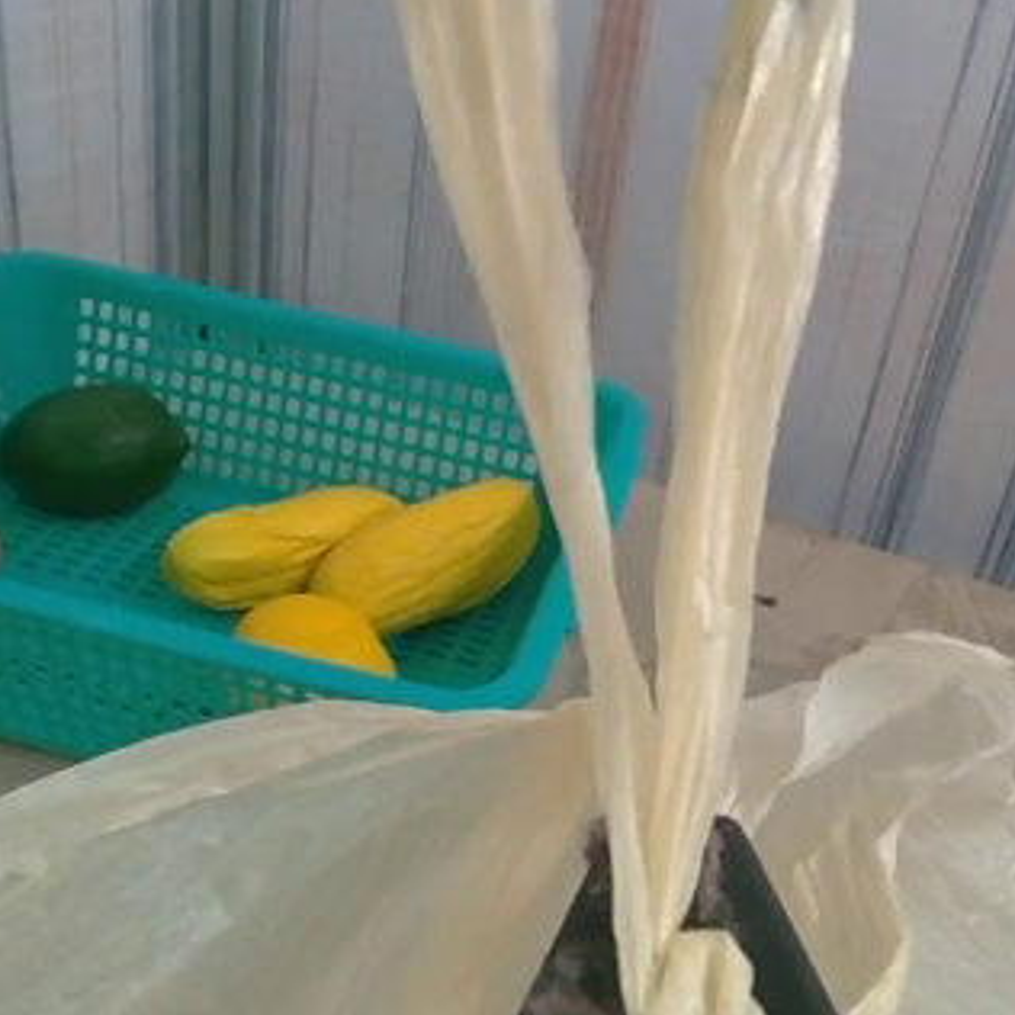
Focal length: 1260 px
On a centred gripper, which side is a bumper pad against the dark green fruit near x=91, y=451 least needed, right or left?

Right

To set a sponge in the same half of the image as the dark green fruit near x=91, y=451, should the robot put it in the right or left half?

Left

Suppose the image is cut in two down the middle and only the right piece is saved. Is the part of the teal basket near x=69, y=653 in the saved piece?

No

